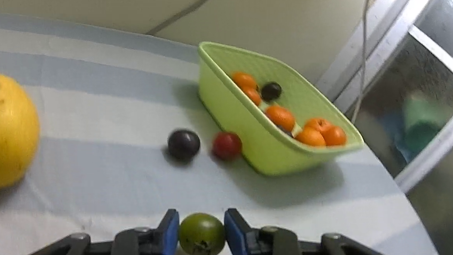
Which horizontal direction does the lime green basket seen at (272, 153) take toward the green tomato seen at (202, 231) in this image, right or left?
Left.
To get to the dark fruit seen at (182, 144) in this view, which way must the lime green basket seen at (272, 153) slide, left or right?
Left.
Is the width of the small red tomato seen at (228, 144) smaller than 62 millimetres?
Yes.
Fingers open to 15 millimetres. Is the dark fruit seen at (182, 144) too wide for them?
Yes.
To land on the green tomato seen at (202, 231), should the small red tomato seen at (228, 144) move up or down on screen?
Down.
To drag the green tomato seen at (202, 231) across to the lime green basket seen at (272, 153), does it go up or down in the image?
Up.
